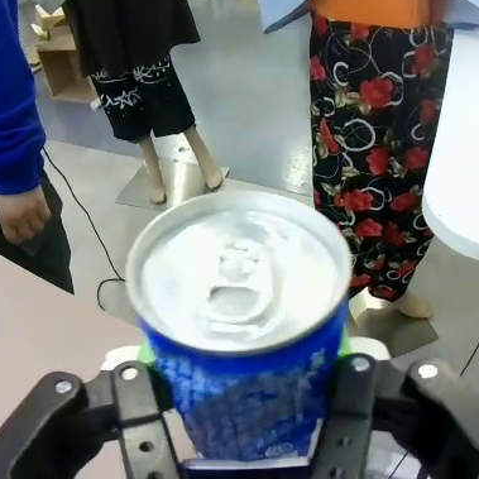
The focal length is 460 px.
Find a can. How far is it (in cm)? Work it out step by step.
Pixel: (240, 276)
Edges: (143, 326), (344, 326)
Span in the image = 344 - 143 = 201 px
Actual span: about 4.4 cm
Distance from the camera = focal length * actual span / span in the image = 460 * 4.4 / 201 = 10.1 cm
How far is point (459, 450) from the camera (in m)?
0.070
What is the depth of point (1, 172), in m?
0.575
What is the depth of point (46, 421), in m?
0.077
